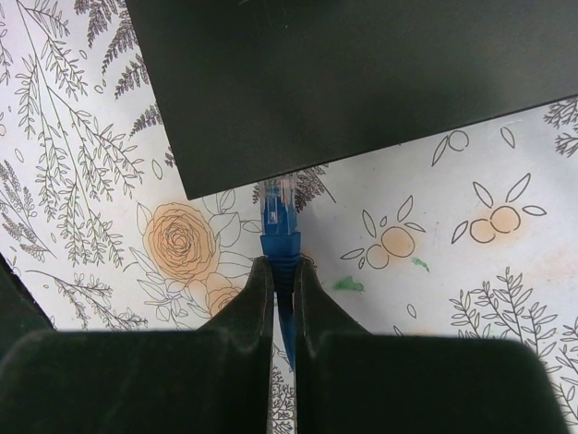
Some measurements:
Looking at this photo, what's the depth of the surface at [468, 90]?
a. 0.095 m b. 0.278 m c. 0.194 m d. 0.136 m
a
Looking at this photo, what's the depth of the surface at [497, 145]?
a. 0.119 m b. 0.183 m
a
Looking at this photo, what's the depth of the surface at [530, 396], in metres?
0.031 m.
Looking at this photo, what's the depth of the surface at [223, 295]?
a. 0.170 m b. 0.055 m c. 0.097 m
a
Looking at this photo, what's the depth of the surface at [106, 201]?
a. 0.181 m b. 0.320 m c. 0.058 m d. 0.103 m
a
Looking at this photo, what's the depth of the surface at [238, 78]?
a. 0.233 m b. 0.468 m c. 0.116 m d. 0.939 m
c
